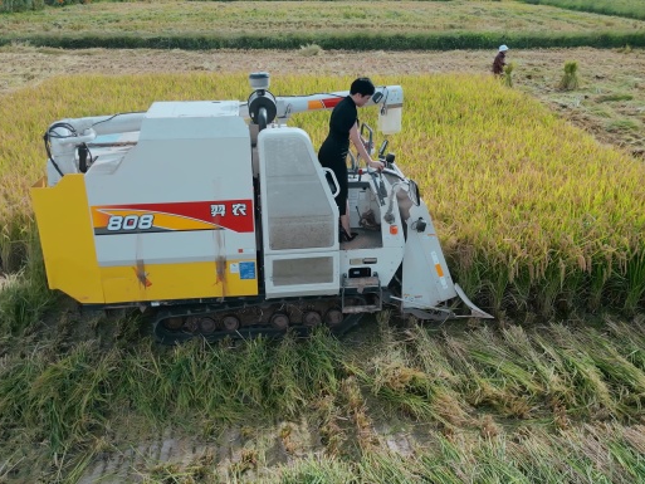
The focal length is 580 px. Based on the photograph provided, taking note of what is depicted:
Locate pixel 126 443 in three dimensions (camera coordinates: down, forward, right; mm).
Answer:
(1517, 4384, -1480)

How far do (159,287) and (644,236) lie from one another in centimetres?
473

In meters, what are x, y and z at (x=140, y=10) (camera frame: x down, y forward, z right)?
(-12.40, 31.15, -9.77)

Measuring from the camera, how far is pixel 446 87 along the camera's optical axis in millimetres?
13061

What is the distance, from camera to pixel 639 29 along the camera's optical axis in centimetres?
2423

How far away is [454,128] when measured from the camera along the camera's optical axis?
398 inches

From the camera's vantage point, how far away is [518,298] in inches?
233

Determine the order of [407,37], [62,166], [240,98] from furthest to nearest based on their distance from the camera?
[407,37] > [240,98] > [62,166]

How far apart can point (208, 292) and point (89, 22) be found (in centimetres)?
2540

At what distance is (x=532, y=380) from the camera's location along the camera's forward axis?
4987 mm

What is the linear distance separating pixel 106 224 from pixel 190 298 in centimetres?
94

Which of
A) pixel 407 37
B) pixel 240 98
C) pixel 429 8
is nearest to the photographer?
pixel 240 98

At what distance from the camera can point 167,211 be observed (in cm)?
475

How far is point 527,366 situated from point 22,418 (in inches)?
166

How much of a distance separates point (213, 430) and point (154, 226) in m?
1.69

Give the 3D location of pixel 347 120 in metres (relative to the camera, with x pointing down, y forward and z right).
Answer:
(-1.09, 5.25, 0.22)

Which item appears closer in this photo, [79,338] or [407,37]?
[79,338]

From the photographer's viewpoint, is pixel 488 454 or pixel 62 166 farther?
pixel 62 166

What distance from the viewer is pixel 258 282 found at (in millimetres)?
5197

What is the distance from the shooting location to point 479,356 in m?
5.23

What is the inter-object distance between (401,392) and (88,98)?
10009 mm

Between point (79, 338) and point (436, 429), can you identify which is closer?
point (436, 429)

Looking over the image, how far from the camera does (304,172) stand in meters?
4.91
